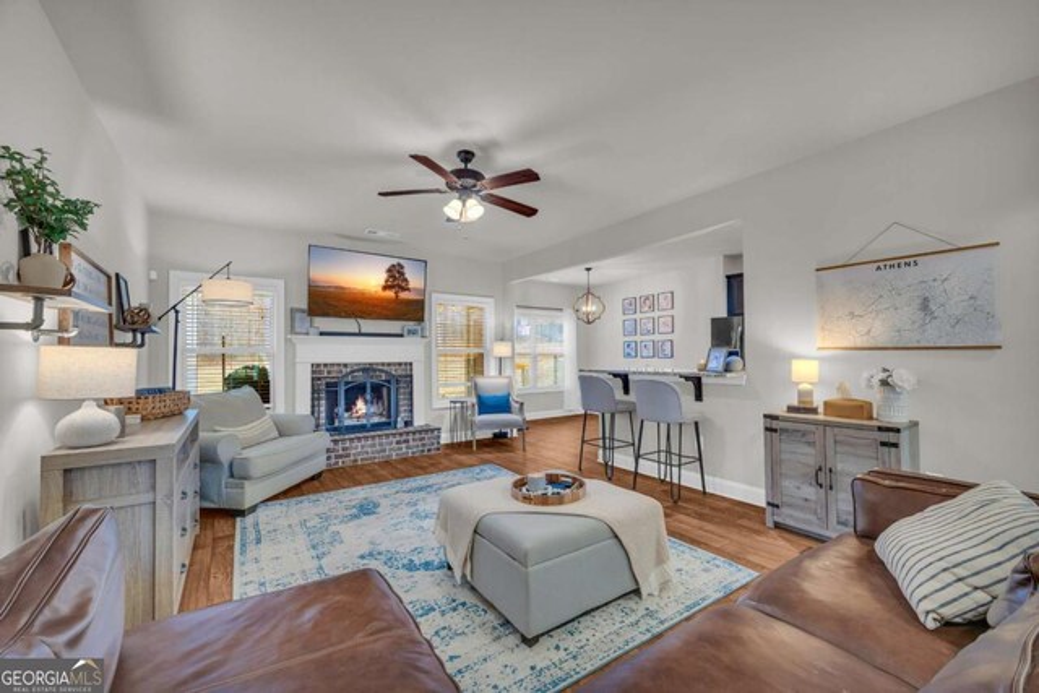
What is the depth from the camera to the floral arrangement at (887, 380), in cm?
263.9
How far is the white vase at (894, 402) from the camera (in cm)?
263.9
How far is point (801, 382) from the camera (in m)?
3.041
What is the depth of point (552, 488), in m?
2.250
